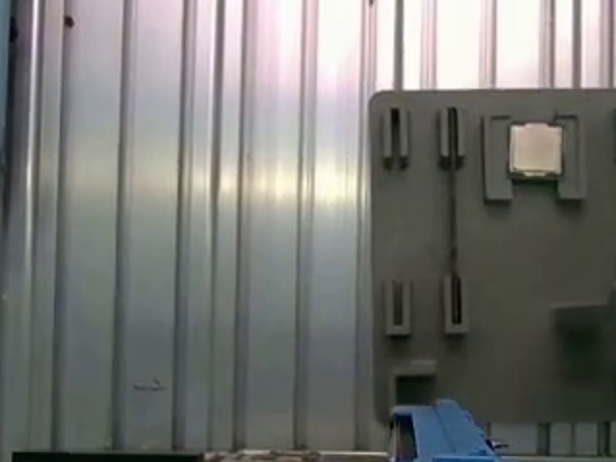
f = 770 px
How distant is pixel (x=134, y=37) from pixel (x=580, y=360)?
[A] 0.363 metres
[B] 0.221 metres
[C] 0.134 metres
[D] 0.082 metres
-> [A] 0.363 metres
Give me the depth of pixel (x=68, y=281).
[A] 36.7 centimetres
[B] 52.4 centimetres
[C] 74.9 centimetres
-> [B] 52.4 centimetres
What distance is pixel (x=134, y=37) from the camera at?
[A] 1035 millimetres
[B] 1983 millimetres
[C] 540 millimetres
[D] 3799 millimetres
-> [C] 540 millimetres
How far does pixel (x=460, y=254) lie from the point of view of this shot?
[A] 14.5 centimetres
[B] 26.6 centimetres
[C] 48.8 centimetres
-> [C] 48.8 centimetres
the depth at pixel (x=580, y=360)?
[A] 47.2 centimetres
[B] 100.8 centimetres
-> [A] 47.2 centimetres
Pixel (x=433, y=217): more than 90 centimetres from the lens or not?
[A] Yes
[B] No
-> [B] No
